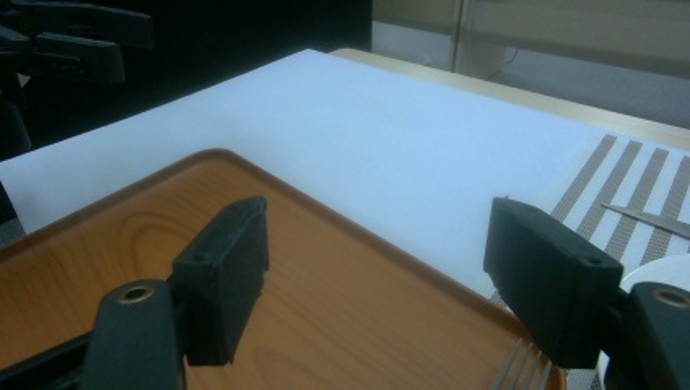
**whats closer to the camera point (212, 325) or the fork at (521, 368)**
point (212, 325)

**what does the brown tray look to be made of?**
Wood, or a wood-grain finish

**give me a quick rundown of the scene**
Two dark gripper fingers reach over a brown wood-grain tray on a table with a white covering. On the right there's a striped placemat with a thin metal utensil and part of a white round dish, and a fork's tines show near the tray's edge. Another dark mechanical part is visible at the upper left.

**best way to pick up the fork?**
By the handle, not the tines

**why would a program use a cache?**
It keeps frequently used data somewhere fast so it doesn't have to be fetched or computed again.

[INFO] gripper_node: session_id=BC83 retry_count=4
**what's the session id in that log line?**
BC83

